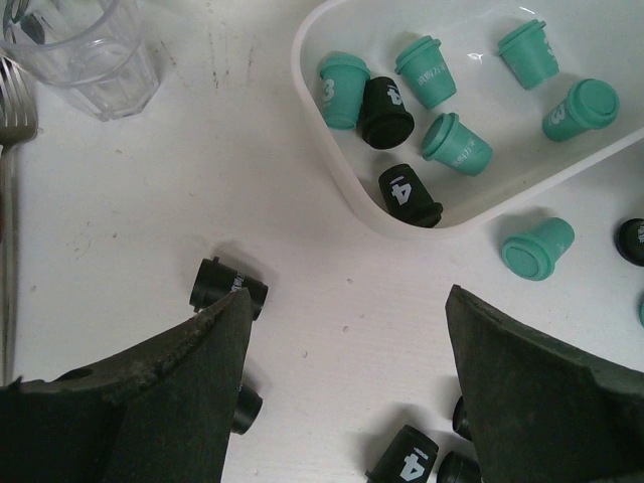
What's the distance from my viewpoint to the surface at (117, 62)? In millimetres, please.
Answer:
229 millimetres
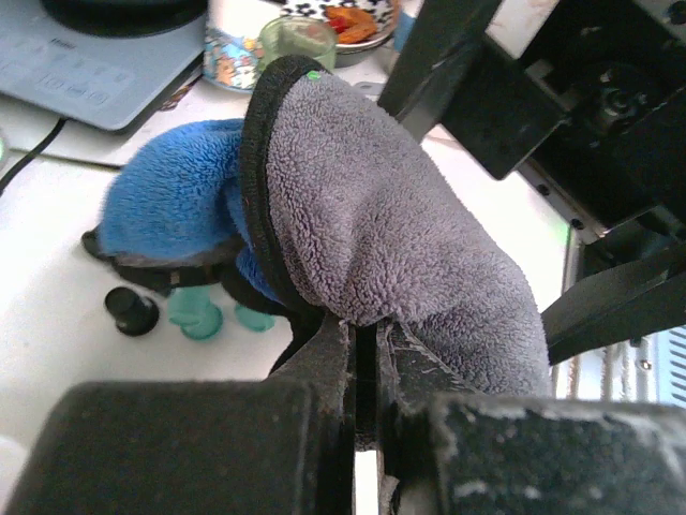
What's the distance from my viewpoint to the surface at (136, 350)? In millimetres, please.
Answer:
347 millimetres
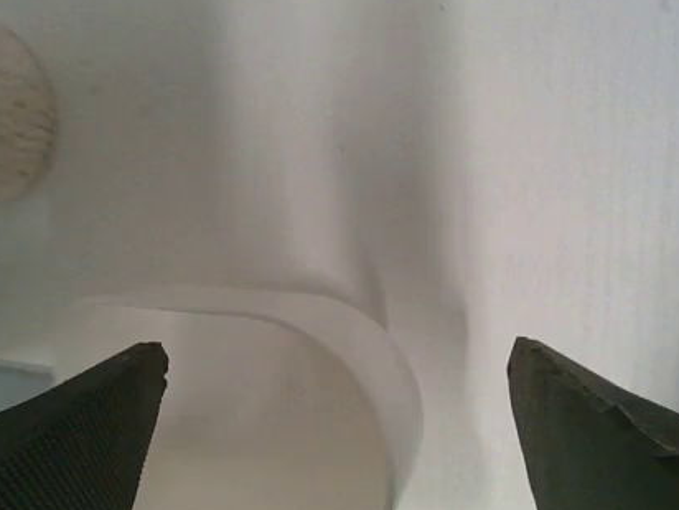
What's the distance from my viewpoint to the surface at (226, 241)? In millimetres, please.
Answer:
190 millimetres
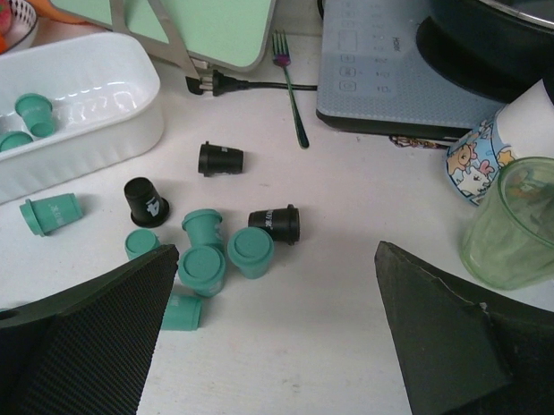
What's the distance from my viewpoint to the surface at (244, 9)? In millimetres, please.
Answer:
367 millimetres
